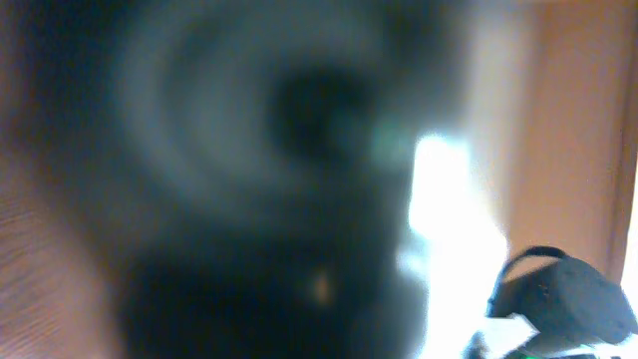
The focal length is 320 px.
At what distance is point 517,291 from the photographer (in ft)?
0.78

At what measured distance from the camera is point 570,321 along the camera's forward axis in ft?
0.67

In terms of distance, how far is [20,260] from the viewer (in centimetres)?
12.8

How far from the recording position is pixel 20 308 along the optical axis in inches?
5.07

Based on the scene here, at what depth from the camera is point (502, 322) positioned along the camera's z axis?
0.23 metres

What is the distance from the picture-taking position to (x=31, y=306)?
13.2 centimetres

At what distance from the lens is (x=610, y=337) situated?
0.652 feet

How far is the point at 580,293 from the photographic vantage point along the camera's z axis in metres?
0.21

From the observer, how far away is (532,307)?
22.2 cm
